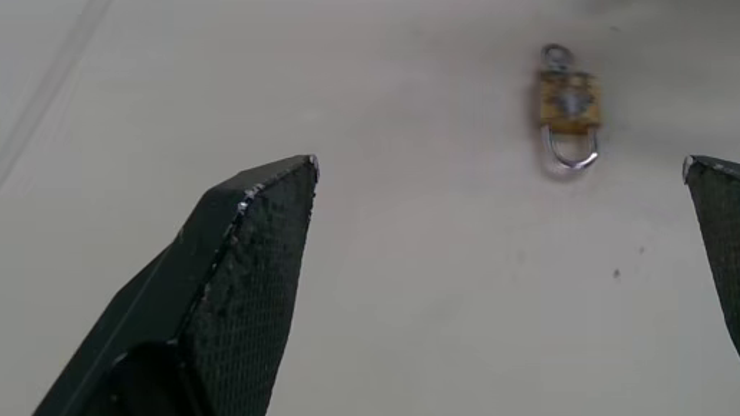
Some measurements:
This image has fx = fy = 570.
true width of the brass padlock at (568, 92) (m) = 0.022
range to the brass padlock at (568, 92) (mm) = 207
